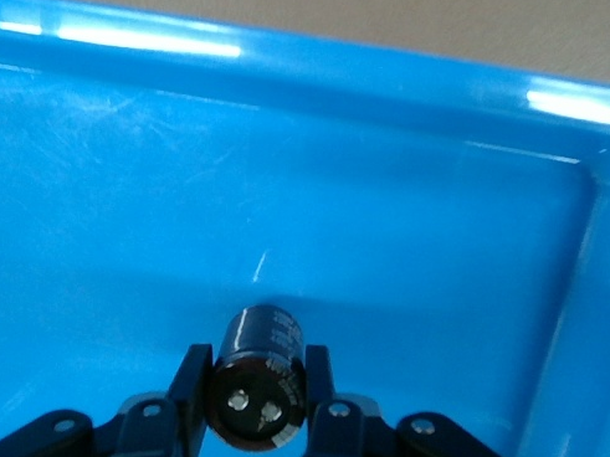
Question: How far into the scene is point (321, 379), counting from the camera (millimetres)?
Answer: 139 millimetres.

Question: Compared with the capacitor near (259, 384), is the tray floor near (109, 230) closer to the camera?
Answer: No.

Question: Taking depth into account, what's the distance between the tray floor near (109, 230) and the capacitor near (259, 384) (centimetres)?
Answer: 9.1 centimetres.

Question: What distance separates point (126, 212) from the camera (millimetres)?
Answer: 188 millimetres.

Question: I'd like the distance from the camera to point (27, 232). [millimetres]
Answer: 191 millimetres.

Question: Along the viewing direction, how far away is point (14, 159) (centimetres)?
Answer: 18.3 centimetres.

